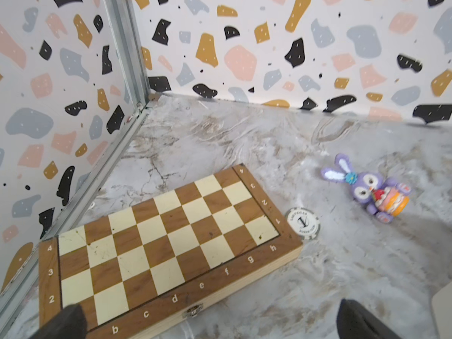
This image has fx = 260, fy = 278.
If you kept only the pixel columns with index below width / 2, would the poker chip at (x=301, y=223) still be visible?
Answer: no
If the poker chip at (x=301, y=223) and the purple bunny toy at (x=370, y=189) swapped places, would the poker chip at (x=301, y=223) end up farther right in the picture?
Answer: yes
